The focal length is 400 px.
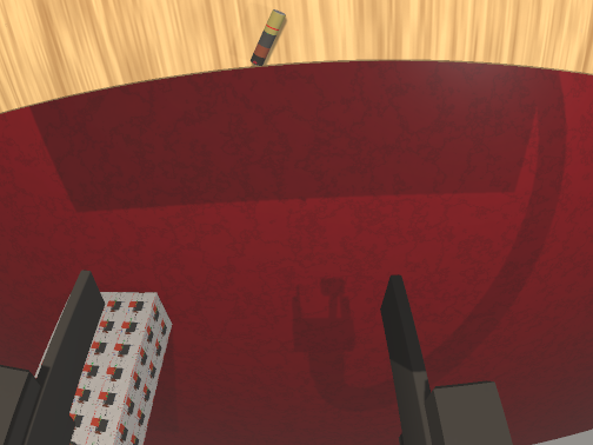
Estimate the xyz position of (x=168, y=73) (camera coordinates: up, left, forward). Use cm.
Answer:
(12.1, 10.1, 29.7)

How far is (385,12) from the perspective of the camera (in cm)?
26.5

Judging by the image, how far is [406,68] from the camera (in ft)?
3.444

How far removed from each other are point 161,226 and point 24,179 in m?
0.595

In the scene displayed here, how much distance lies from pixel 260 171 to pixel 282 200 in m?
0.139

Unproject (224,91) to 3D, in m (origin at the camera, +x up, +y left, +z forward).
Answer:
(0.380, 0.205, 1.103)

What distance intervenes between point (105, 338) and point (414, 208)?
1345 millimetres

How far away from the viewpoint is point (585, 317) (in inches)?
72.82

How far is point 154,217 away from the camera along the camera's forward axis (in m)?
1.418

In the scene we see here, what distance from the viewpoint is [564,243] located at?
147.7cm

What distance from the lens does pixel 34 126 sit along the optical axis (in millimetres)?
1150

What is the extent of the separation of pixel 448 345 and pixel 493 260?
0.649 metres

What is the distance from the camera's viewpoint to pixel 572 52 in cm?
26.9

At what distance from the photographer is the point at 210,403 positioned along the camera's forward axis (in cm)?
249.7
